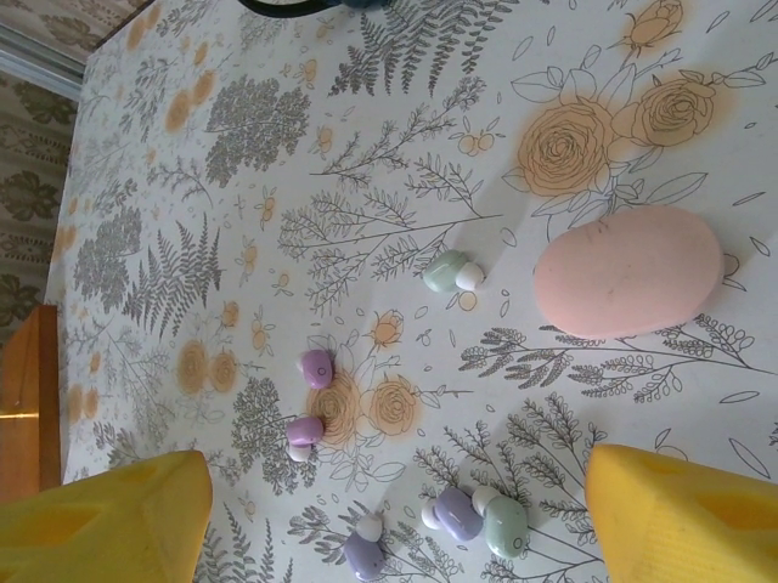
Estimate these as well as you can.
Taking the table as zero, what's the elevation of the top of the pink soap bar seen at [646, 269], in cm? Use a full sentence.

Measured up from the table, the highest point of the pink soap bar seen at [646, 269] is at 3 centimeters.

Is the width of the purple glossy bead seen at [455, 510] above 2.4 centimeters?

no

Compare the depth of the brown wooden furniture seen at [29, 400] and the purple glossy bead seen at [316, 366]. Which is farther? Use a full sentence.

Of the brown wooden furniture seen at [29, 400] and the purple glossy bead seen at [316, 366], the camera is farther from the brown wooden furniture.

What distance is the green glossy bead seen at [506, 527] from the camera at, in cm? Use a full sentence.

Seen from the camera, the green glossy bead seen at [506, 527] lies at a depth of 18 centimeters.

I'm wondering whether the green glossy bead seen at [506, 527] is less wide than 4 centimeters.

yes

